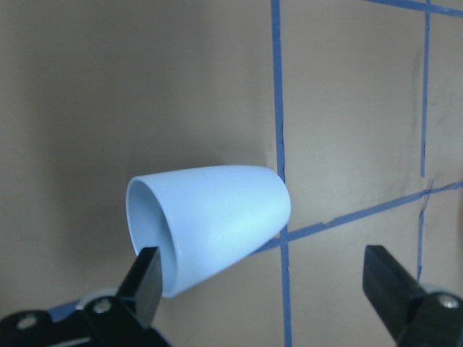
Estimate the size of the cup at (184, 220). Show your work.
Actual span: about 11.7 cm
Opposite edges: (134, 247), (274, 173)
Apparent span = sqrt((274 - 134)^2 + (247 - 173)^2) = 158 px
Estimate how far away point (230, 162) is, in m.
0.296
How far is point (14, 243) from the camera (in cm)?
21.8
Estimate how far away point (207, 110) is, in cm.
27.9
